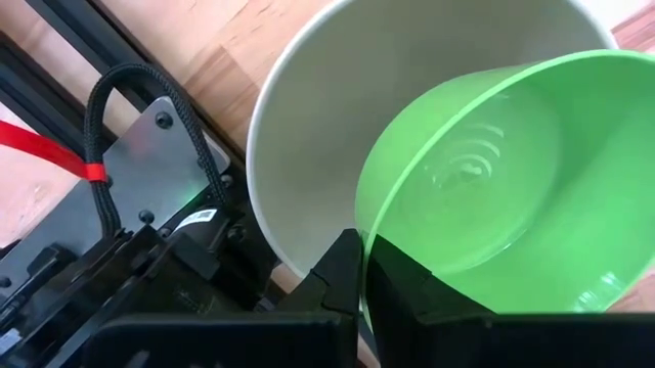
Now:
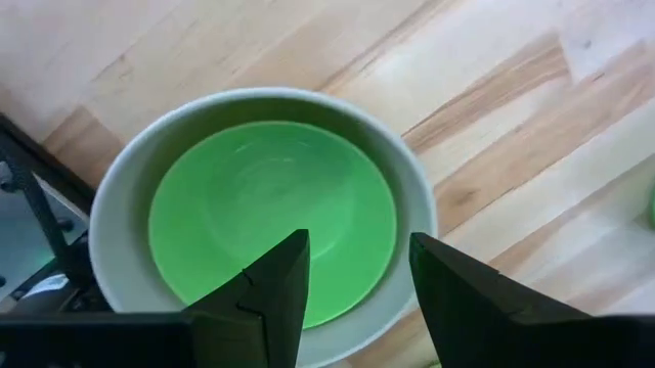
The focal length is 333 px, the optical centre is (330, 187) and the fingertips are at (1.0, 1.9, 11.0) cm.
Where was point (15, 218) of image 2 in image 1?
[166, 154]
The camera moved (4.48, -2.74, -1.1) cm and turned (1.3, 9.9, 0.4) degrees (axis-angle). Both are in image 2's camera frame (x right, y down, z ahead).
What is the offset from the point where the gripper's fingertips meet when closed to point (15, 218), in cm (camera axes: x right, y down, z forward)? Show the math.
Match in image 1: (166, 154)
Lens distortion: small
With the camera's turn undone = (166, 154) rotated by (-1.3, -9.9, -0.4) degrees = (87, 160)
Disparity in x = 87 − 15 = 72 px
Pixels from centre = 87 − 330 = -243 px
Depth = (focal length × move right − pixels from centre × move ahead) ÷ disparity = (333 × 4.48 − (-243) × (-1.1)) ÷ 72 = (1491.84 − 267.3) ÷ 72 = 1224.54 ÷ 72 = 17.0 cm
Right of the camera ≈ -16.3 cm
Down from the camera ≈ 1.6 cm
From the fingertips = (right, down, depth) − fingertips = (-16.3, 1.6, 17.0) − (1.0, 1.9, 11.0) = (-17.3, -0.3, 6.0) cm
If I closed now, would that point be between the fingertips? no
